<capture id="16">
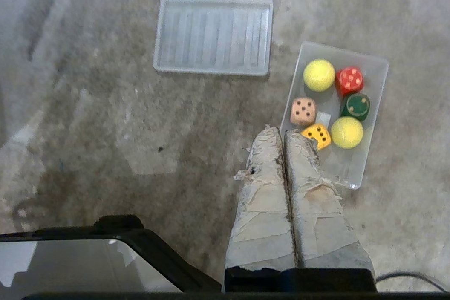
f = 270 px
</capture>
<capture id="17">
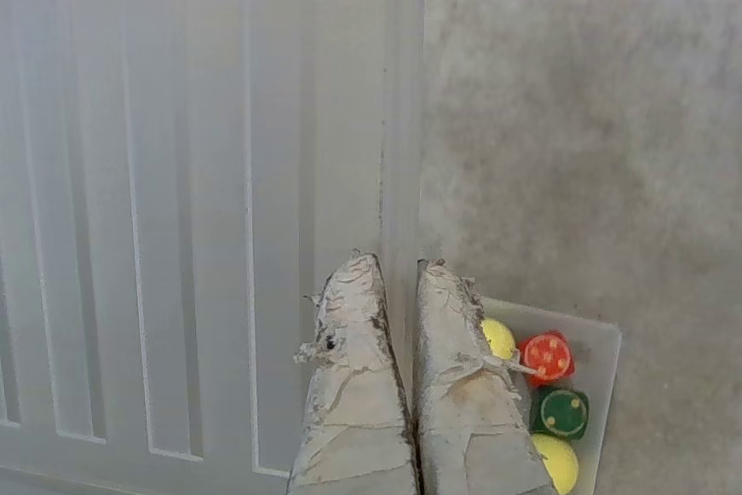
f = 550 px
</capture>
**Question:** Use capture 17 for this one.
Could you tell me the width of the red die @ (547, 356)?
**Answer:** The red die @ (547, 356) is approximately 0.051 meters in width.

